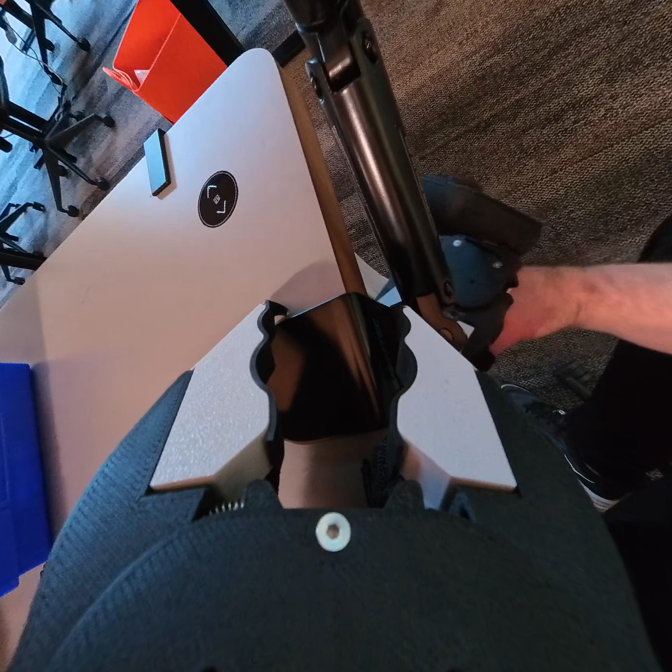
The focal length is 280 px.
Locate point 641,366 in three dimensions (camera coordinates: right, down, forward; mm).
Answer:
(324, 32, 299)

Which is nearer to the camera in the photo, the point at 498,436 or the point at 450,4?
the point at 498,436

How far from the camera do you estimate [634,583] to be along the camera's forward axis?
0.22 m

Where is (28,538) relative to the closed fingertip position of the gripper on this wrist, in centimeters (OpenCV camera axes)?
(-25.9, 18.6, 8.6)

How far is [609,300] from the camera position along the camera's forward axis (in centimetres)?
19.8

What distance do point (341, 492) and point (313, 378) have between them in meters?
0.05

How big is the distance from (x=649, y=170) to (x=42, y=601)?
3.423 feet

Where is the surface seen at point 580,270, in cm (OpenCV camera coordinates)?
(18.1, -4.9, 20.8)

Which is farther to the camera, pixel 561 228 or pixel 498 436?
pixel 561 228

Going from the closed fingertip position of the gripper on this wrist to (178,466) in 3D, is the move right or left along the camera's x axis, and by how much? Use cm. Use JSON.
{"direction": "left", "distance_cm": 3.6}

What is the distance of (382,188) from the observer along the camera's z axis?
120mm

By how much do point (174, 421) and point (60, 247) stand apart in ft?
1.06

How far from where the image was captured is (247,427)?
0.07m

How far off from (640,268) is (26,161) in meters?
3.81

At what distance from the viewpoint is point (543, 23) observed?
73.7 cm

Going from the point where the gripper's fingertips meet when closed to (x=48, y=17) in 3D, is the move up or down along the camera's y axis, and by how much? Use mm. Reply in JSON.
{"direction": "up", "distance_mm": 2130}

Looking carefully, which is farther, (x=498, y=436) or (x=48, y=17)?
(x=48, y=17)

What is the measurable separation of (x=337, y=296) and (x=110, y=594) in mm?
113

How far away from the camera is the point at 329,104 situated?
4.31 inches

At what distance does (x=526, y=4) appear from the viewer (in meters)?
0.75

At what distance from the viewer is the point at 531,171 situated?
73.8 centimetres

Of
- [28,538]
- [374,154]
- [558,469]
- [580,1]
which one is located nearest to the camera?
[558,469]

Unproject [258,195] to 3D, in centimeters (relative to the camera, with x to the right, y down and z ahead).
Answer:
(-4.4, -8.0, 16.0)

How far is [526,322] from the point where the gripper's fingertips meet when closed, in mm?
148

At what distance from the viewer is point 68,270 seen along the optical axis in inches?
10.40

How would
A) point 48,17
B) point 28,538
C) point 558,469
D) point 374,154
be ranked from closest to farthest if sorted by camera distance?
point 558,469, point 374,154, point 28,538, point 48,17

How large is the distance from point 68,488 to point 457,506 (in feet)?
1.09
